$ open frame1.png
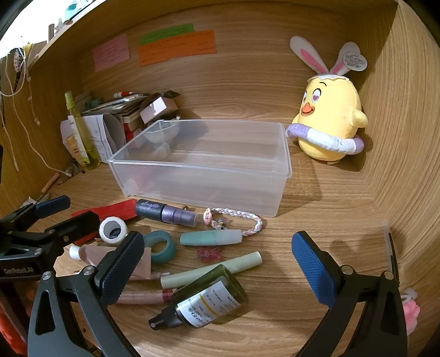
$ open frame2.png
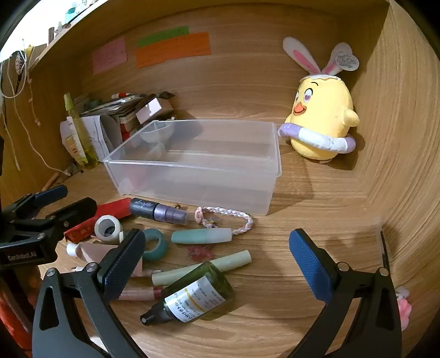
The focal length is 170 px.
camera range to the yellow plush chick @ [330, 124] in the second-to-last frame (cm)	24.0
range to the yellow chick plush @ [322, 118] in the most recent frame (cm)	23.2
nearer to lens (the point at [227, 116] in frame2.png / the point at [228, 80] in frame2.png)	point at [228, 80] in frame2.png
